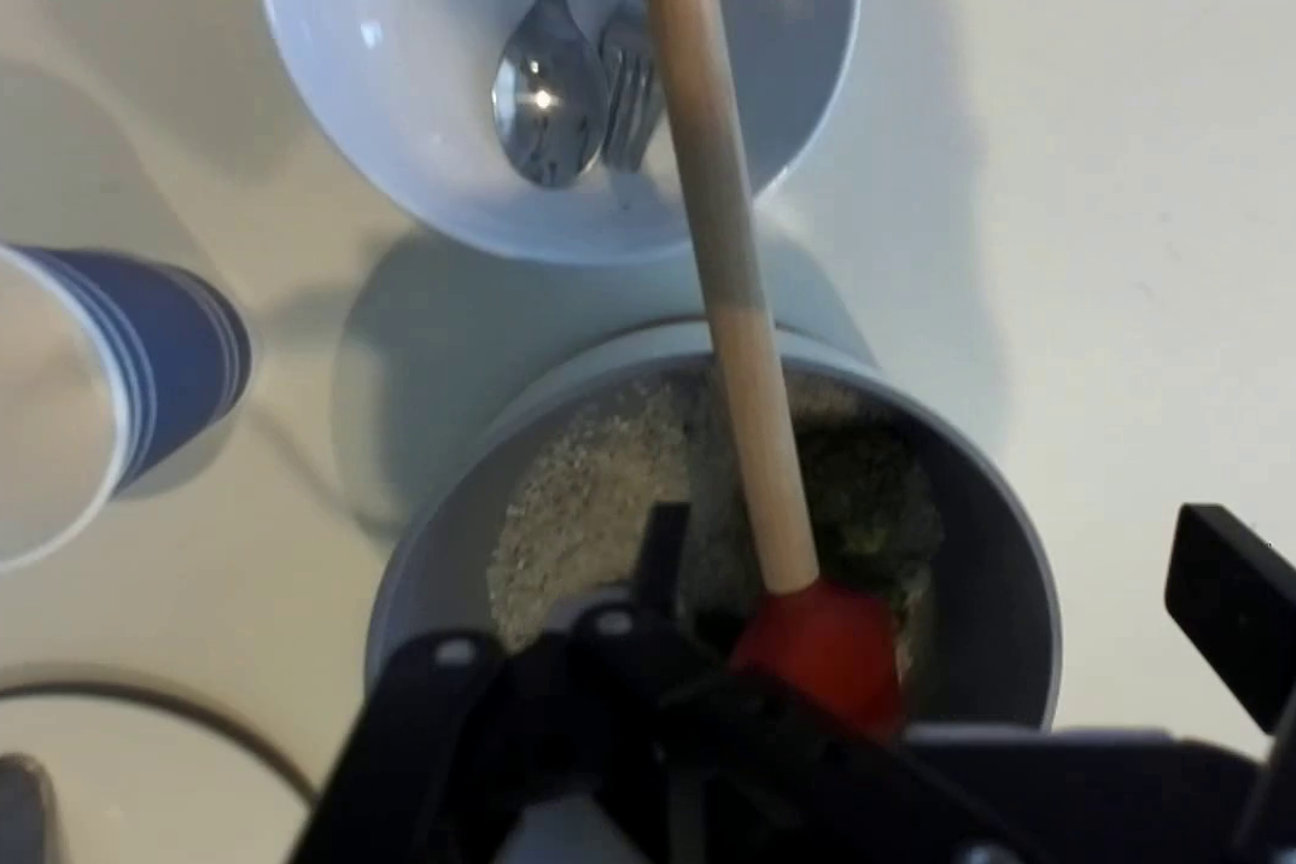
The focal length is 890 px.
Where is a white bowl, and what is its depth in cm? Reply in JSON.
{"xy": [389, 58], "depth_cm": 28.8}
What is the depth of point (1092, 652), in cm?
40.5
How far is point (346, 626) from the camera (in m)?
0.351
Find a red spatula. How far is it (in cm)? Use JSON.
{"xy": [818, 637], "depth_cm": 29.3}
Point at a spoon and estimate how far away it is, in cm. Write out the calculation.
Pixel: (549, 80)
Edge pixels: (491, 94), (607, 94)
Apparent size = 607 - 491 = 116 px
Actual size ≈ 3.9 cm
Depth = focal length · actual size / apparent size = 890 · 3.9 / 116 = 29.9 cm
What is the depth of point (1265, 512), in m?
0.398
